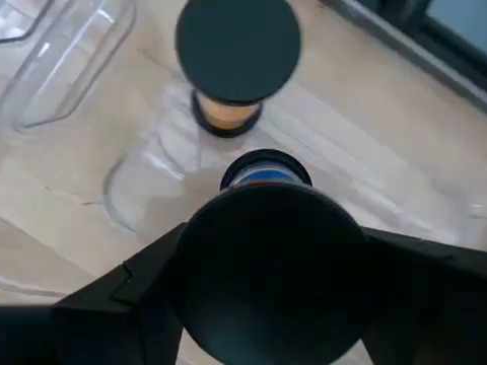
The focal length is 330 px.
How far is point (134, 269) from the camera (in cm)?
7.2
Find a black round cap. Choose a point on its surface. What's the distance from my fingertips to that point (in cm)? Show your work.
Where the fingertips would meet: pixel (264, 237), depth ≈ 10.9 cm
Black round cap: pixel (238, 34), depth ≈ 11.5 cm
Ahead = object depth - fingertip depth = 11.5 - 10.9 = 0.6 cm
Right of the fingertips ≈ -0.8 cm
Down from the fingertips ≈ -7.0 cm
Distance = √(ahead² + right² + down²) = √(0.6² + (-0.8)² + (-7.0)²) = 7.1 cm
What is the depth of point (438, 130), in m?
0.226
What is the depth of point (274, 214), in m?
0.074
